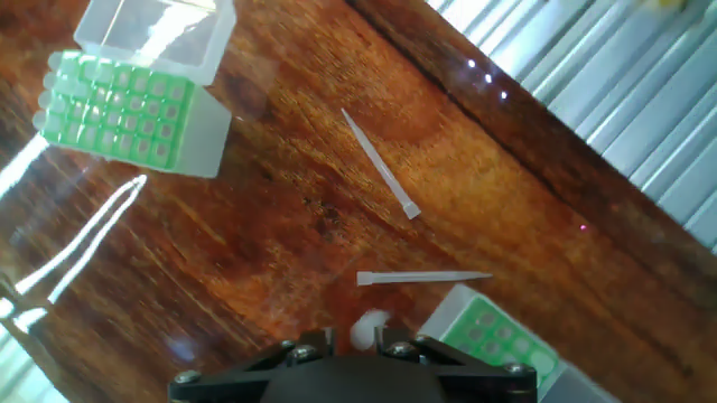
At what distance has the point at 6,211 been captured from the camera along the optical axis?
511 millimetres

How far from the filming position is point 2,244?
0.511m

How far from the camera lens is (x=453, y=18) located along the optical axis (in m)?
0.529

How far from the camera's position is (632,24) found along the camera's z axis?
0.538 m

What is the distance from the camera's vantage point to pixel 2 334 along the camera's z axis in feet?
1.673
